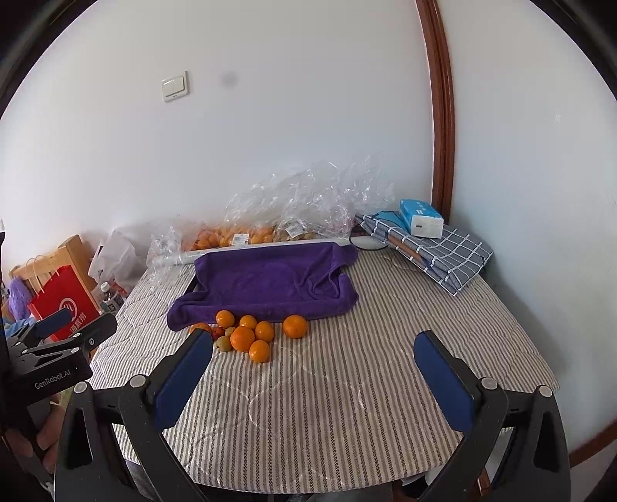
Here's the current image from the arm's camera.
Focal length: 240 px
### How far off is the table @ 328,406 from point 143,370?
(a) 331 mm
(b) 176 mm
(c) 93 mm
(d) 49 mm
(a)

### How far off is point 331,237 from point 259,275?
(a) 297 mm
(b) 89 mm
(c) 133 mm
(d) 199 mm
(d)

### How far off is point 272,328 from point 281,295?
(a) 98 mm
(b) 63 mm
(a)

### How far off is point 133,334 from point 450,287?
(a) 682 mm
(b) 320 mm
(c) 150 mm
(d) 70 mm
(a)

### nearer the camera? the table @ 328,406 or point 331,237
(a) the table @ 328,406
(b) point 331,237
(a)

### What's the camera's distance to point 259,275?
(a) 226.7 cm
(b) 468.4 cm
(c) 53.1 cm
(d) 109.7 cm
(c)

